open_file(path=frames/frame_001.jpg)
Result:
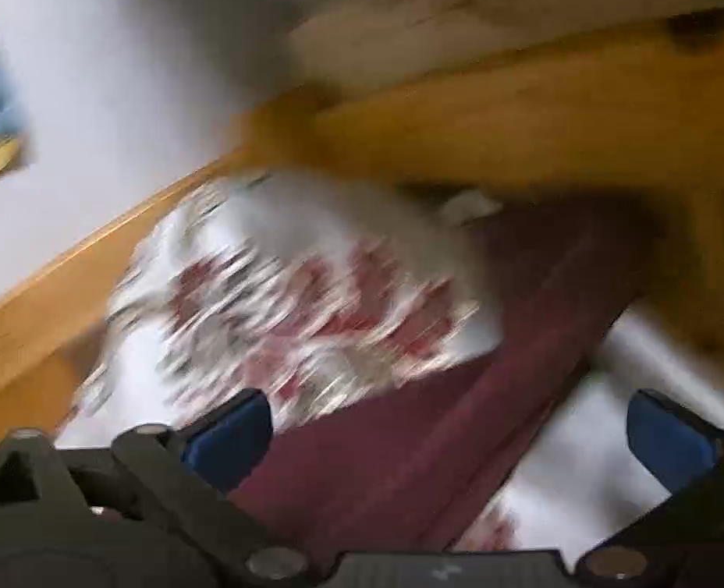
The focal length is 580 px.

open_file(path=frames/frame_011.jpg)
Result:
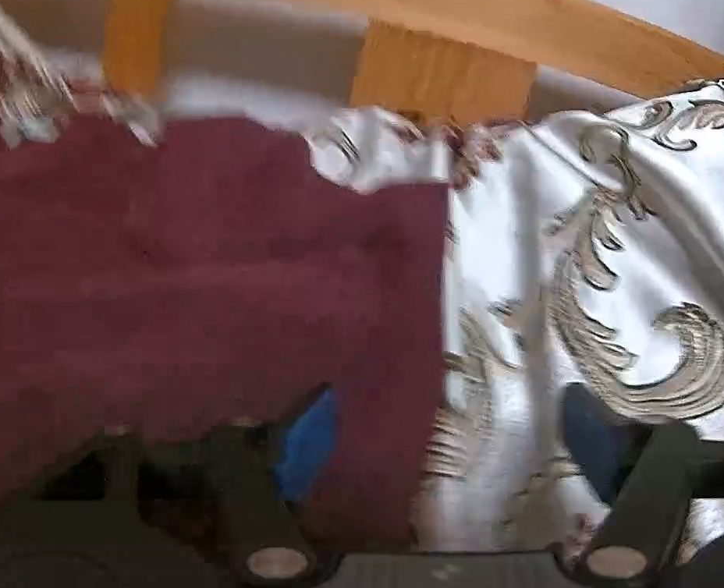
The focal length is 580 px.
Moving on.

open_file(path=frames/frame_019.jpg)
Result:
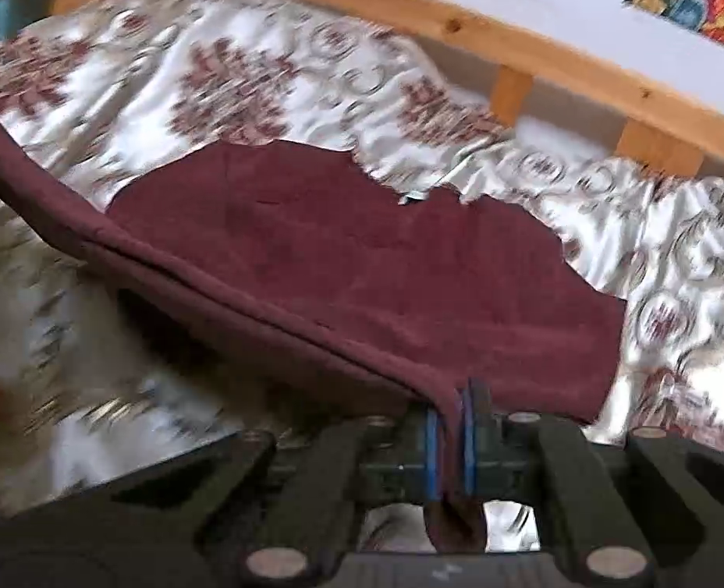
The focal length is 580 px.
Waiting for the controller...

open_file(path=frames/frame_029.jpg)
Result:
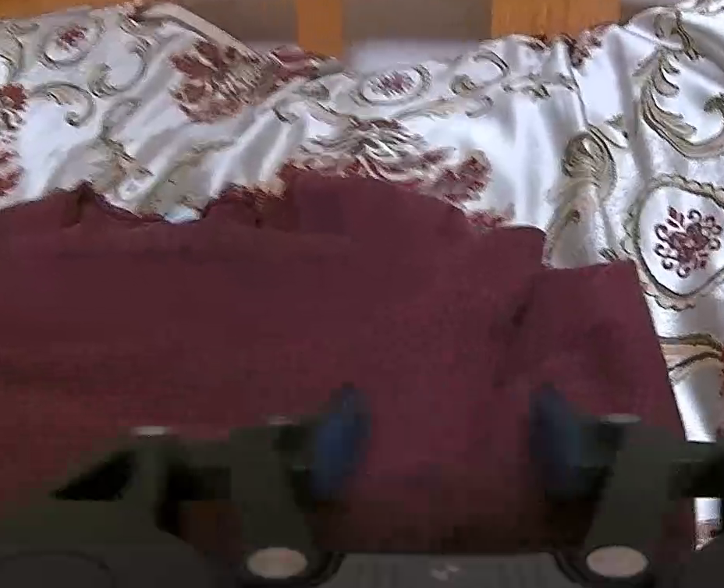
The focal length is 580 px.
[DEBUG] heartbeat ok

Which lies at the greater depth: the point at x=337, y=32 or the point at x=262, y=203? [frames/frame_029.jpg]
The point at x=337, y=32 is further.
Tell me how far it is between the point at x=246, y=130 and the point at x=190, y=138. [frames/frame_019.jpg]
Roughly 7.1 cm.
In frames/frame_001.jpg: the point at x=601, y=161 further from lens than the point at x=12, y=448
yep
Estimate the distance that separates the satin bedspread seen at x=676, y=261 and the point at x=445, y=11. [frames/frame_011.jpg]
22.5 cm
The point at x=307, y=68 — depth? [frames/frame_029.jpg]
Maybe 47.6 cm.
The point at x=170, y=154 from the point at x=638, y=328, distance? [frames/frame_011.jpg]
Somewhere around 24.4 cm.
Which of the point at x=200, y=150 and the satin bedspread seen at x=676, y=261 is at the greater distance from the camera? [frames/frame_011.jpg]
the point at x=200, y=150
